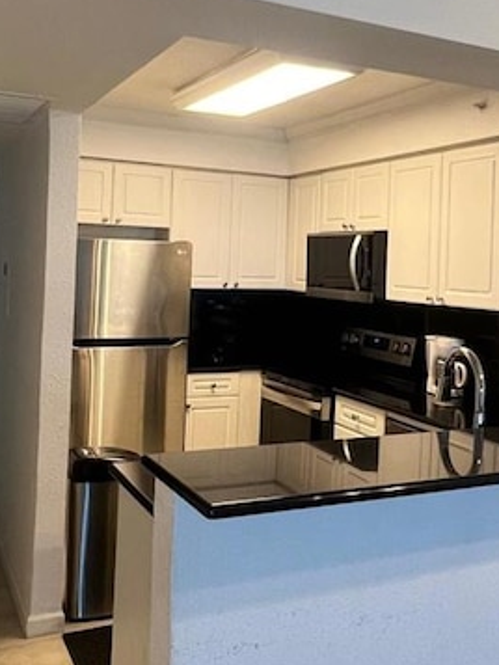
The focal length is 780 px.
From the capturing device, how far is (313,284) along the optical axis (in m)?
4.58

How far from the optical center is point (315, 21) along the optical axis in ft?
5.85

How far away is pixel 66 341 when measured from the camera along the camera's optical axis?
10.8ft

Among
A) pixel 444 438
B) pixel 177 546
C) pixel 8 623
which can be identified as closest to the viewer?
pixel 177 546

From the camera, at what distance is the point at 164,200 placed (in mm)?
4526

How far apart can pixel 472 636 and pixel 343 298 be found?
2401 mm

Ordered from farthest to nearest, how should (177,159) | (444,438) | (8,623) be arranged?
(177,159) → (8,623) → (444,438)

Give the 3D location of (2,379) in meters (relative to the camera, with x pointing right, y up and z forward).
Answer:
(-1.32, -0.23, 4.32)

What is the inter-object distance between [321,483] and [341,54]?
3.72ft

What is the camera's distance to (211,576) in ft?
5.88

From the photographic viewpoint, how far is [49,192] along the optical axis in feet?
10.5

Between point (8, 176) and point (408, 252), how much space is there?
7.31 feet

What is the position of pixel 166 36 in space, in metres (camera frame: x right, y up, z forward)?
(-0.21, 0.76, 1.96)

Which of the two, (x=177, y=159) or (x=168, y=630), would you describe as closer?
(x=168, y=630)

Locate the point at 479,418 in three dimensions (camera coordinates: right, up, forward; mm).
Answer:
(689, -249, 2346)

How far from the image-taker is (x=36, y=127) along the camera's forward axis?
3.44 metres

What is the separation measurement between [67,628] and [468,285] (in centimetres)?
225

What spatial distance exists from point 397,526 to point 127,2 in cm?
140

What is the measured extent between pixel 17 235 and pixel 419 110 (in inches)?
81.6

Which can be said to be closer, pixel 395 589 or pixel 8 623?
pixel 395 589

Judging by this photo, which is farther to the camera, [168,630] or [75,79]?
[75,79]

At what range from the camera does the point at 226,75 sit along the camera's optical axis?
120 inches

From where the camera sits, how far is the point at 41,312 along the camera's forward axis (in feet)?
10.8
